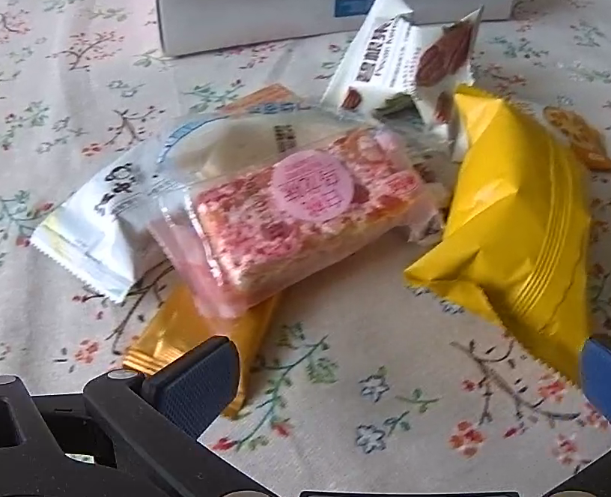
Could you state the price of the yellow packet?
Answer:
Its price cannot be determined from the photo.
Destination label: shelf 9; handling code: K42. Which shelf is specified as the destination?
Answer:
The specified destination is shelf 9.
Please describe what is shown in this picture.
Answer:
Several individually wrapped items in assorted colours lie on a floral-patterned cloth, with a pale box behind them and dark gripper parts in the foreground.
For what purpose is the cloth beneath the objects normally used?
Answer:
Covering a table
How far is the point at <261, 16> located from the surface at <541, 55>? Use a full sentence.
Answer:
The straight-line distance between the point at <261, 16> and the surface at <541, 55> is 18.7 centimetres.
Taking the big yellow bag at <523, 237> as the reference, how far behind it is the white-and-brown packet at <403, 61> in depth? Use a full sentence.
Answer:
Along the optical axis, the white-and-brown packet at <403, 61> is offset behind the big yellow bag at <523, 237> by 7.5 centimetres.
